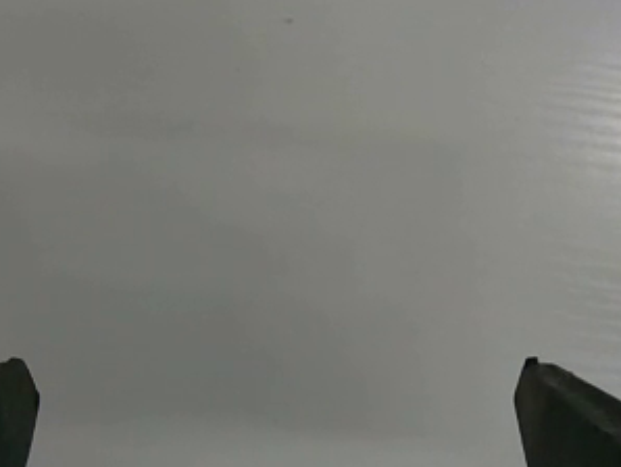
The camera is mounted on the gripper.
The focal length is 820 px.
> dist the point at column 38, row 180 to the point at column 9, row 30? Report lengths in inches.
Approx. 1.9 inches.
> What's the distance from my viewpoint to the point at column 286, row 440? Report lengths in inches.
Approx. 10.6 inches.
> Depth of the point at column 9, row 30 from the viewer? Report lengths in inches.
Approx. 10.3 inches.
